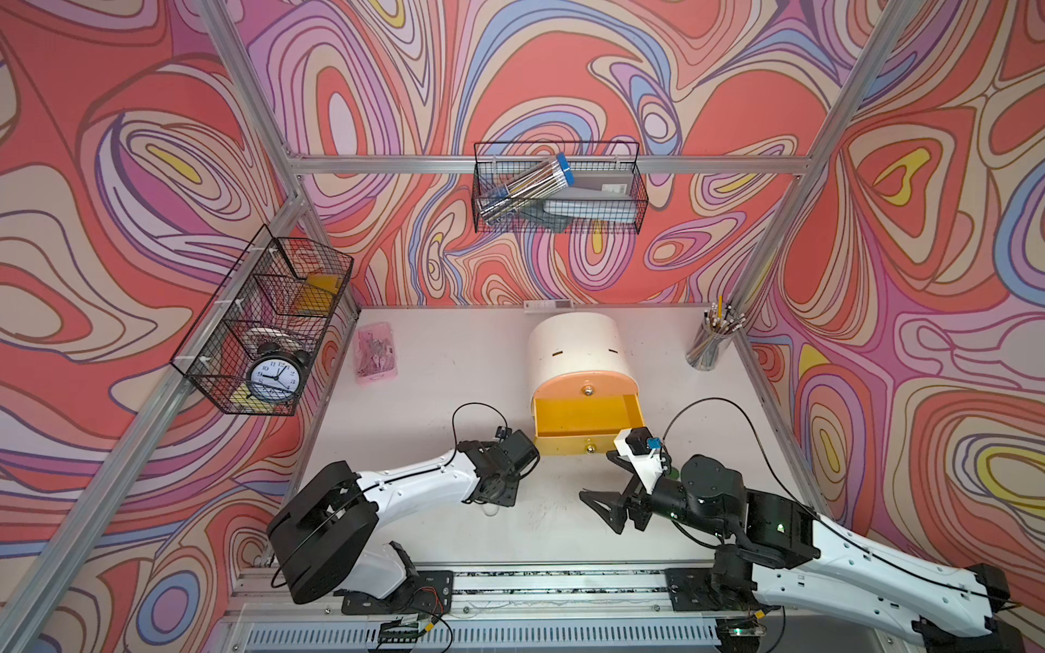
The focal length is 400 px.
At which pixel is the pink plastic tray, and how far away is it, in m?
(376, 362), 1.073 m
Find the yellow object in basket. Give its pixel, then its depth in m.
(317, 295), 0.796 m
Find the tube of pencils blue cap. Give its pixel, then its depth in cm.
(511, 196), 81.1 cm
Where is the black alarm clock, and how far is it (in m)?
(275, 376), 0.688 m
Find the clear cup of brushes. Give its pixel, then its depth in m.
(711, 342), 1.004 m
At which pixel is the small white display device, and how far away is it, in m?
(529, 307), 1.214 m
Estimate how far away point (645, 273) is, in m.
1.181
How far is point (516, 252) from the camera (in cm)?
112.6
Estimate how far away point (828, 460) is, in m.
0.894
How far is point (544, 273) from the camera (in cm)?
117.8
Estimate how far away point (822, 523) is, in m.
0.497
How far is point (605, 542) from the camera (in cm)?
81.8
